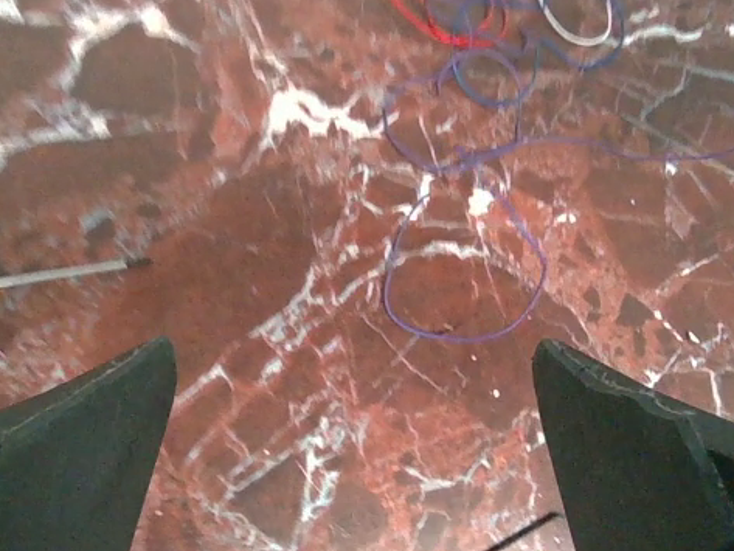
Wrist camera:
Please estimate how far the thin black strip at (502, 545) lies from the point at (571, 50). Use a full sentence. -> The thin black strip at (502, 545) and the point at (571, 50) sit about 353 millimetres from each other.
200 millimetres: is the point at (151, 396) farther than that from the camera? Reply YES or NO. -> NO
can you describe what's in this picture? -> two dark gripper fingers reach over a reddish-brown marble surface with white veins, where there's a loopy purple cord, bits of red and white cord, a thin pale rod with a dark tip and a thin black strip.
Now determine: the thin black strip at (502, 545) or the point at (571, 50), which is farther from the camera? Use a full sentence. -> For the thin black strip at (502, 545) versus the point at (571, 50), the deeper object is the point at (571, 50).
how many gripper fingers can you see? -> two
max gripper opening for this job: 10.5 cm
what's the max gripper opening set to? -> 10.5 cm
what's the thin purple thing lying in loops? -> it looks like a length of thin cord or wire.
